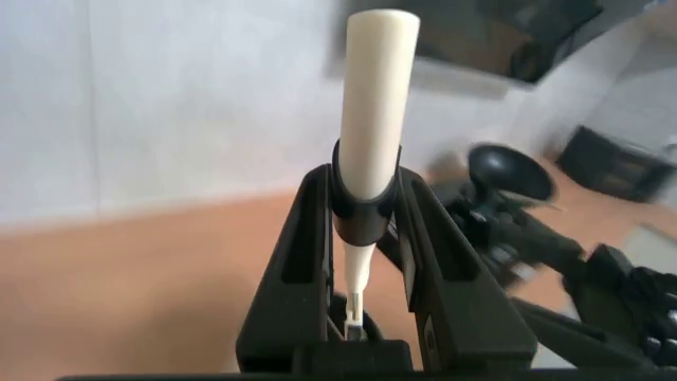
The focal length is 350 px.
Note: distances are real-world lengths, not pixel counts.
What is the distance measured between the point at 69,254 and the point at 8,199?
0.368 ft

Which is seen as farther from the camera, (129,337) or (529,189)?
(529,189)

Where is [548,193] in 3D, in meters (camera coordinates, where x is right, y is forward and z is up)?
(0.629, 1.007, -0.002)

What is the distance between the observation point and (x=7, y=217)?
501 millimetres

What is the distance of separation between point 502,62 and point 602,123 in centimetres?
127.8

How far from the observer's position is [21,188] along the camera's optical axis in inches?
19.28

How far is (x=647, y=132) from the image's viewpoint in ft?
5.34

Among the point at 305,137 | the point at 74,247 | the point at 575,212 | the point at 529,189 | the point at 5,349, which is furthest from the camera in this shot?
the point at 575,212

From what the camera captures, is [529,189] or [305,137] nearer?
[305,137]

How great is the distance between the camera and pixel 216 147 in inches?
25.42

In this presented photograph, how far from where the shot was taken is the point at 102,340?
1.380ft

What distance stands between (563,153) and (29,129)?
1.93 meters

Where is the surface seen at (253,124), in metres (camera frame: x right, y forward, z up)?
(-0.161, 0.665, 0.132)

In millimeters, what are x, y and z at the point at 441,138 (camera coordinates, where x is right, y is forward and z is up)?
(351, 1147, 183)

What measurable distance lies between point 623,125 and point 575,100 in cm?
34.1

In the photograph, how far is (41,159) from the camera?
482 mm

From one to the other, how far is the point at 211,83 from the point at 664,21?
5.852ft

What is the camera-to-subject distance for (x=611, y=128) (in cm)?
173.8

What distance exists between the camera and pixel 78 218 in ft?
1.85

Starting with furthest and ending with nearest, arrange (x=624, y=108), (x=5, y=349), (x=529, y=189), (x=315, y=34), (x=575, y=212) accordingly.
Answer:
(x=624, y=108), (x=575, y=212), (x=529, y=189), (x=315, y=34), (x=5, y=349)

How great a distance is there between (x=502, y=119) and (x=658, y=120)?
0.93 metres

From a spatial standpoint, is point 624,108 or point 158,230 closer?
point 158,230

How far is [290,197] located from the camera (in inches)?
32.50
